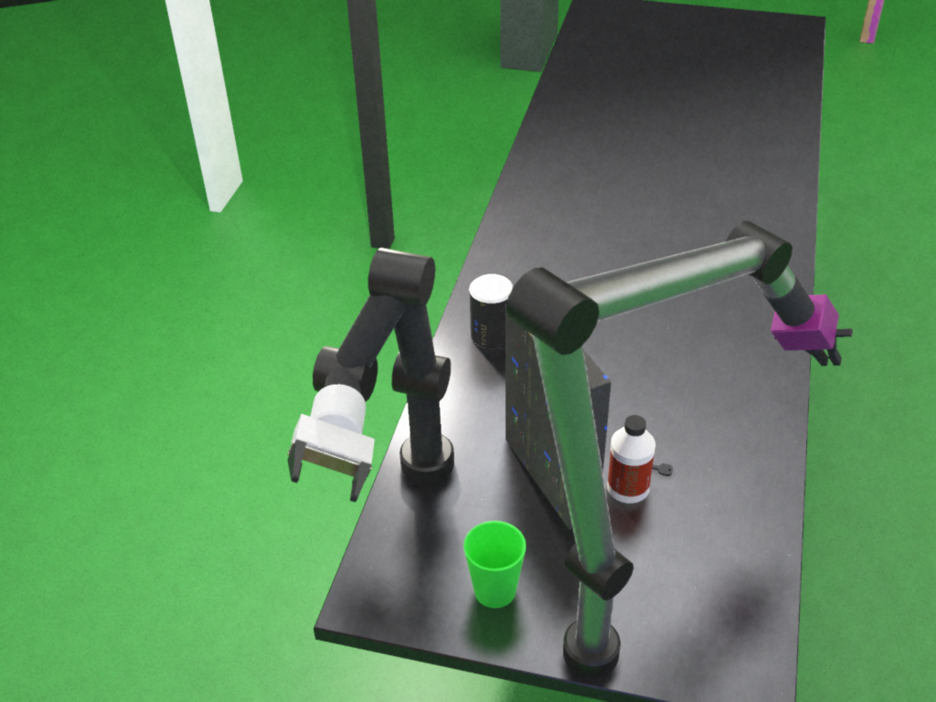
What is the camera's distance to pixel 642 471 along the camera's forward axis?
64.02 inches

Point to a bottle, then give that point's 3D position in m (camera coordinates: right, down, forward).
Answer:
(631, 462), at (0.233, 0.159, 1.610)

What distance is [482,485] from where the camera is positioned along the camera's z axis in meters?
1.702

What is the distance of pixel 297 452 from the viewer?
1.317 m

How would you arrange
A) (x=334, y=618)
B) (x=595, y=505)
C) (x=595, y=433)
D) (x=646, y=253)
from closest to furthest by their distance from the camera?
1. (x=595, y=433)
2. (x=595, y=505)
3. (x=334, y=618)
4. (x=646, y=253)

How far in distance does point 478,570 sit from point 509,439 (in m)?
0.318

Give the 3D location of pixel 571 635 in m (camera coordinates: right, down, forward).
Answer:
(0.135, 0.370, 1.465)

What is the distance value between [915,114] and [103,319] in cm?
260.0

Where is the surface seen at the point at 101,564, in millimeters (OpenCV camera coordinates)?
(-779, 453, 2395)

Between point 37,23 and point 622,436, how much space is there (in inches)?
138.62

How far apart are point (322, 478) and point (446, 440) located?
90.0cm

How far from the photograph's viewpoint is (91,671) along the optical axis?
2.205m

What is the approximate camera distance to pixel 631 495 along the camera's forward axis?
5.444 feet

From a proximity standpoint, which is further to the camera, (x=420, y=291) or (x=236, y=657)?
(x=236, y=657)

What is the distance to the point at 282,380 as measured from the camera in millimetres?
2801

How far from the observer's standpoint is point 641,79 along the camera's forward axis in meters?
2.595

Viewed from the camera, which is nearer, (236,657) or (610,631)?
(610,631)

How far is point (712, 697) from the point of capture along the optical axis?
143.3 centimetres
